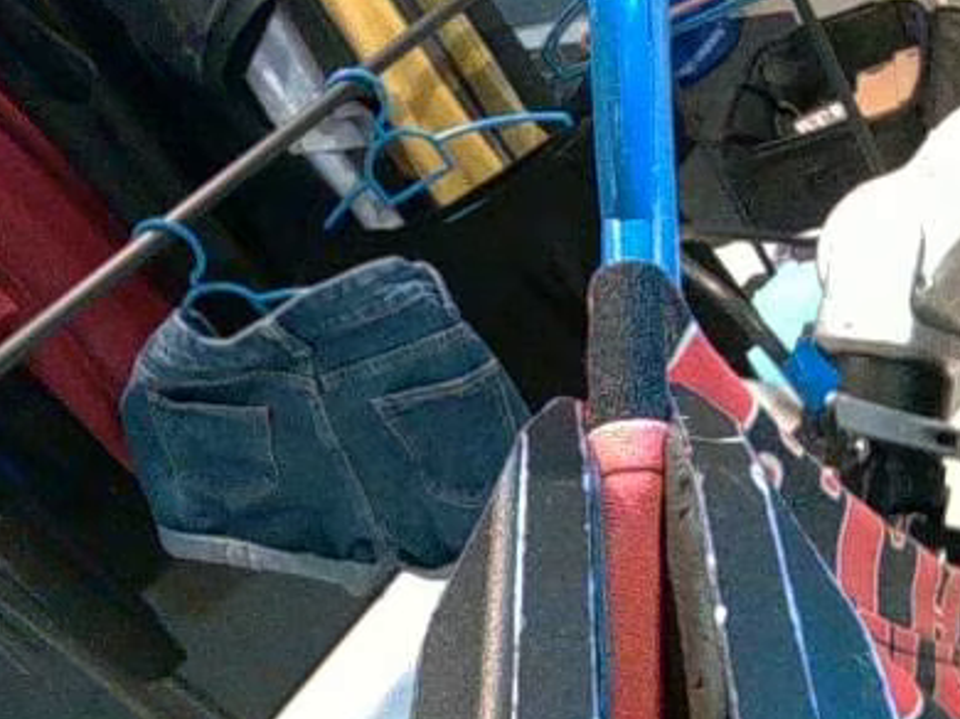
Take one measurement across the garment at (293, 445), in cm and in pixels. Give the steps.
Real size ≈ 33.7 cm
Edges: (143, 484), (513, 389)
Size in the image = sqrt((513 - 143)^2 + (484 - 389)^2) = 382 px
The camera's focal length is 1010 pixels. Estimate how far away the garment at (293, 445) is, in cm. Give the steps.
Distance = focal length * real size / size in the image = 1010 * 33.7 / 382 = 89.1 cm
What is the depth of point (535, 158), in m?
0.90
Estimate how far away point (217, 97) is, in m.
0.96
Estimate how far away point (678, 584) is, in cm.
7.9
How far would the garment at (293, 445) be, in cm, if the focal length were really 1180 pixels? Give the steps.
Distance = focal length * real size / size in the image = 1180 * 33.7 / 382 = 104.1 cm
